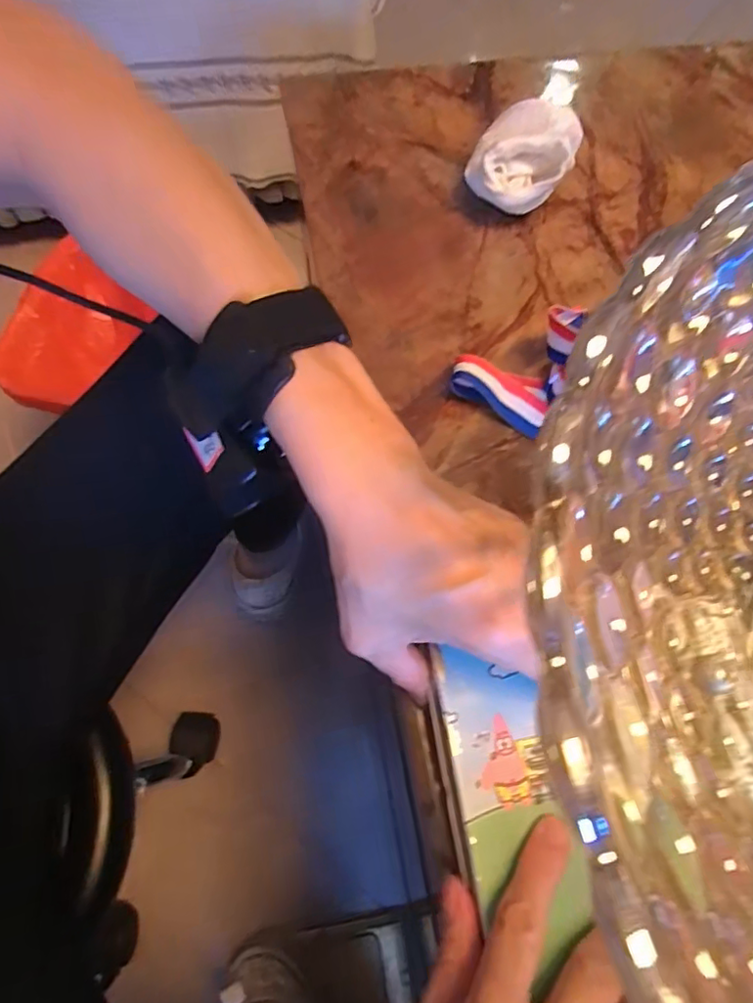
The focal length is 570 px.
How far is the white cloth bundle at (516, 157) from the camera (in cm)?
38.7
